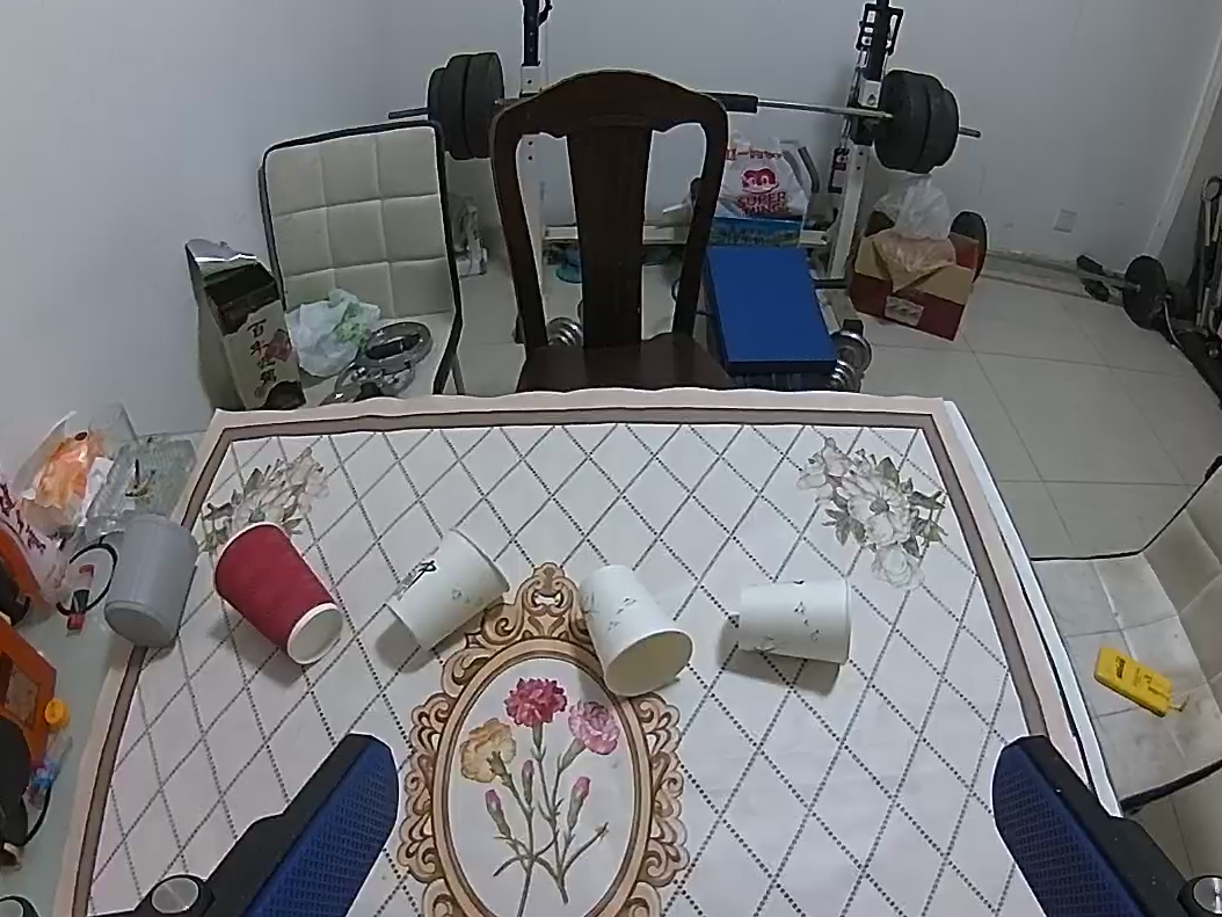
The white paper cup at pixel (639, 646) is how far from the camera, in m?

About 0.513 m.

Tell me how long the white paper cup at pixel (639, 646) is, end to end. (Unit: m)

About 0.099 m.

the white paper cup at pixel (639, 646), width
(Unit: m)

About 0.060 m.

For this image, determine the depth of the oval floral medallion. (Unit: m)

About 0.500 m.

